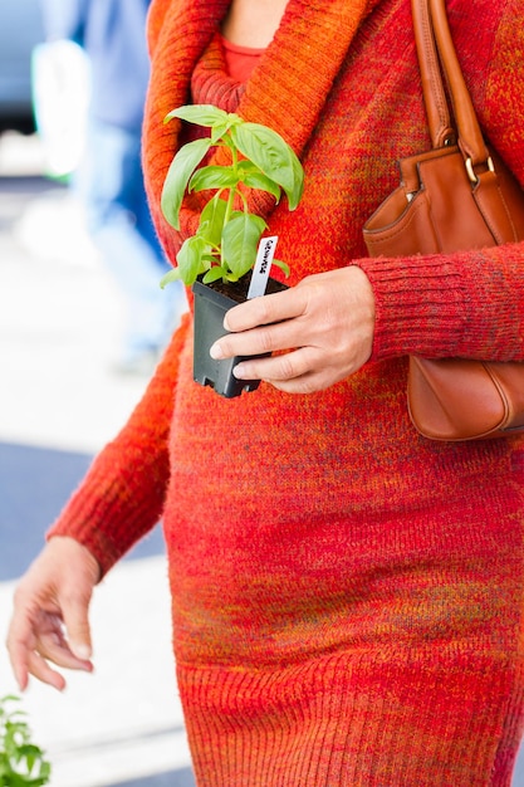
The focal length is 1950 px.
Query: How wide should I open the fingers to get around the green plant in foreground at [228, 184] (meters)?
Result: 0.11
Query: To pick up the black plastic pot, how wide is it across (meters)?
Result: 0.09
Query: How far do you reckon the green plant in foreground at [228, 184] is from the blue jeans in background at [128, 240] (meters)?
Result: 3.22
